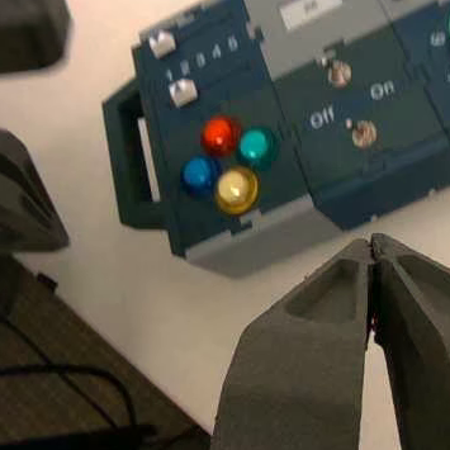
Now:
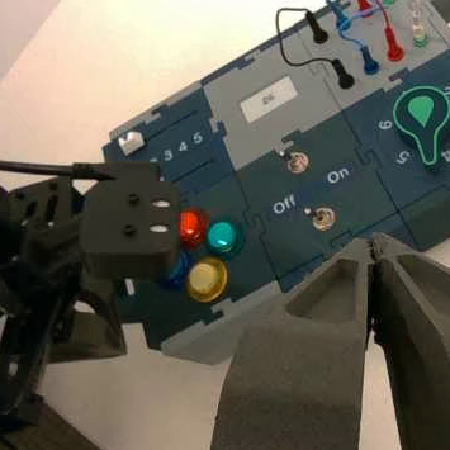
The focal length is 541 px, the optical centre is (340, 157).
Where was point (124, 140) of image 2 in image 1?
[155, 41]
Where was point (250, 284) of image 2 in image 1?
[282, 197]
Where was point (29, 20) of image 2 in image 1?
out of view
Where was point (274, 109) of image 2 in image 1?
[316, 17]
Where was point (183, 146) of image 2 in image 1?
[216, 51]
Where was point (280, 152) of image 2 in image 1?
[322, 62]
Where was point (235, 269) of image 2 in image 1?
[266, 181]
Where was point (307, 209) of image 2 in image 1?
[347, 124]
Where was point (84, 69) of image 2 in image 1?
out of view
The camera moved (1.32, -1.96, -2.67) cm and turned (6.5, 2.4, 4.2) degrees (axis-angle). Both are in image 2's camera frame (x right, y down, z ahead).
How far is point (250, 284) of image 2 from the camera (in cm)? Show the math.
Match in image 1: (282, 197)
Lens distortion: small
Without the rotation = (282, 197) rotated by (-6.5, -2.4, -4.2) degrees = (263, 265)
Disparity in y = 265 - 284 = -19 px
Pixels from centre = 265 - 157 = 108 px
Depth = (focal length * move down - pixels from centre * move ahead) / disparity = (541 * (-1.96) - 108 * (-2.67)) / (-19) = (-1060.36 - (-288.36)) / (-19) = -772 / (-19) = 40.6 cm
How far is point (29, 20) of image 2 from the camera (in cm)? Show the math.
Match in image 1: out of view, so can't triangulate
Depth ~ 76.2 cm
